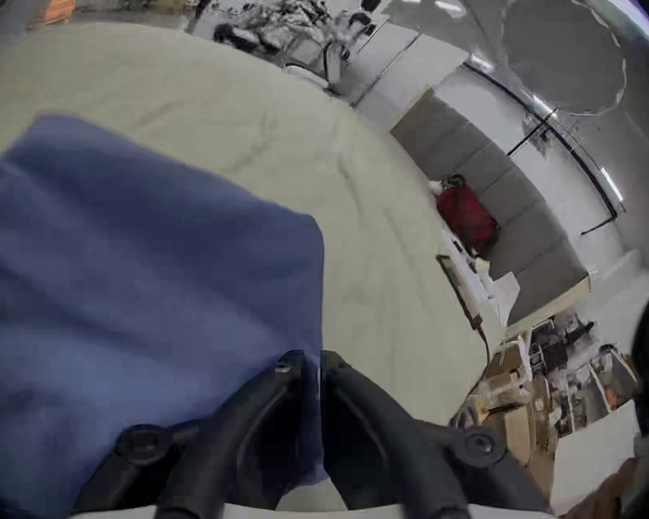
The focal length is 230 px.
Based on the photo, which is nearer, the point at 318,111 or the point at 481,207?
the point at 318,111

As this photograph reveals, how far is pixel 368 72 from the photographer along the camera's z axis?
264.6 centimetres

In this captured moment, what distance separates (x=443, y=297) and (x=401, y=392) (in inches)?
8.10

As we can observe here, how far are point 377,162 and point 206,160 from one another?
0.449 meters

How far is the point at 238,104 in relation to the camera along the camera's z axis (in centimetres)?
28.0

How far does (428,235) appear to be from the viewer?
454 mm

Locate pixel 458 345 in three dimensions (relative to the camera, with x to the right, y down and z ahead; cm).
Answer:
(20.7, 13.2, 29.6)

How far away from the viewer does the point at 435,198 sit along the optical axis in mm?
769

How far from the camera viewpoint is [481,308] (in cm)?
44.3

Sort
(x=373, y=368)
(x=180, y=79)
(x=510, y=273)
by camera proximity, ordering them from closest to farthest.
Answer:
(x=373, y=368) → (x=180, y=79) → (x=510, y=273)

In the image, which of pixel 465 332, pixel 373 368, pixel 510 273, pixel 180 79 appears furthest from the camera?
pixel 510 273

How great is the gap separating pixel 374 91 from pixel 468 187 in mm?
2802

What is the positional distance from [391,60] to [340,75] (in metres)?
1.189

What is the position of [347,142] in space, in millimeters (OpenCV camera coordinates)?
(54, -264, 467)

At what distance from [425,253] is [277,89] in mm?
505

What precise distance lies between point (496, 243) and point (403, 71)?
2.883 metres

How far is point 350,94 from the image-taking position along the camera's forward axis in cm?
293.7

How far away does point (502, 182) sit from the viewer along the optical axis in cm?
66.0

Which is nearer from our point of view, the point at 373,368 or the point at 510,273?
the point at 373,368

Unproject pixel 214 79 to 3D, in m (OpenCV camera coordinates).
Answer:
(-0.195, -0.324, 0.290)

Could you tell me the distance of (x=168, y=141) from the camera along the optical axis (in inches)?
6.30

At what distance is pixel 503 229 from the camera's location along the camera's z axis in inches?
26.16

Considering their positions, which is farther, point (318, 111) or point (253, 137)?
point (318, 111)
